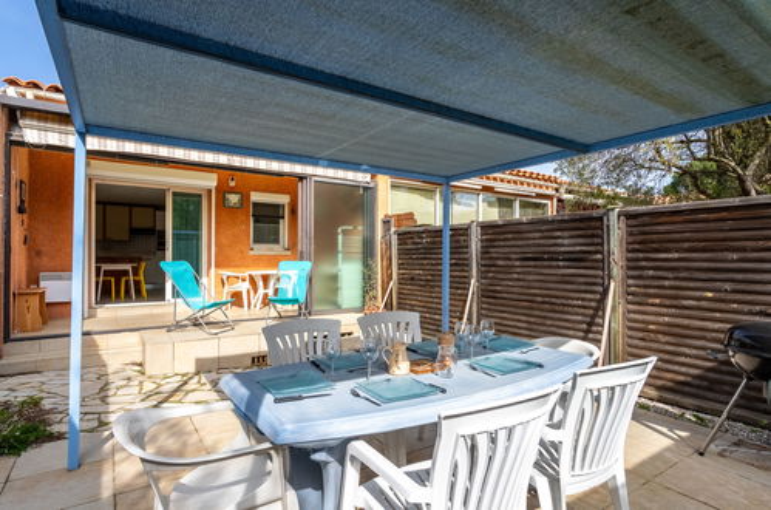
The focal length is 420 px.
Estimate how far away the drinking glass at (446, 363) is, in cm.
226.3
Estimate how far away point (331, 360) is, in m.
2.280
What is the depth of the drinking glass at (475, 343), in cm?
271.1
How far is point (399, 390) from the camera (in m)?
1.887
